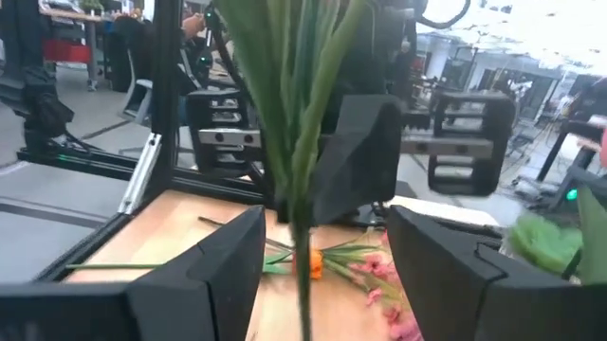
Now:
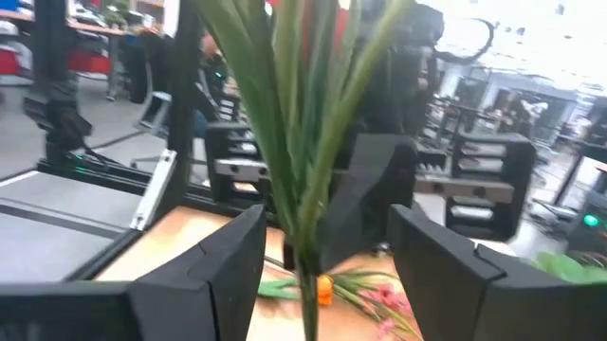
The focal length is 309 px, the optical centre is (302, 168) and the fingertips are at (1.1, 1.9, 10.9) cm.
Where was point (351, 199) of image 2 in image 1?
[339, 157]
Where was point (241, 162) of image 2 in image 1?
[225, 130]
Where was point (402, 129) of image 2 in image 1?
[387, 92]
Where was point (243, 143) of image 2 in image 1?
[227, 112]
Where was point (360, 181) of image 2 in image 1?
[348, 140]
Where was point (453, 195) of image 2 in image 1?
[436, 154]
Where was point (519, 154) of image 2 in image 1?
[498, 111]
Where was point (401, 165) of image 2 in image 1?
[387, 124]
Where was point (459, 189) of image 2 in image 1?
[442, 148]
